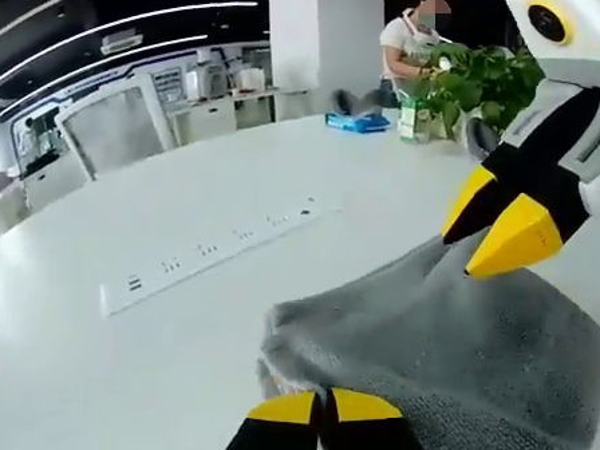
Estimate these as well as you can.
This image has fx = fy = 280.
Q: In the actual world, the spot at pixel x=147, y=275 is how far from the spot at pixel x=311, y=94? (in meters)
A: 3.230 meters.
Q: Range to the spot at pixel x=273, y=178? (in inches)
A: 17.0 inches.
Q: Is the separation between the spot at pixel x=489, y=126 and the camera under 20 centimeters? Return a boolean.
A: False
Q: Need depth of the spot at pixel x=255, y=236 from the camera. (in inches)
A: 11.5 inches.
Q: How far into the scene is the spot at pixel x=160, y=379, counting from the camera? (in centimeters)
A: 15.1 centimeters.
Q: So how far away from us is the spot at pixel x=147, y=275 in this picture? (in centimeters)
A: 25.1 centimeters.
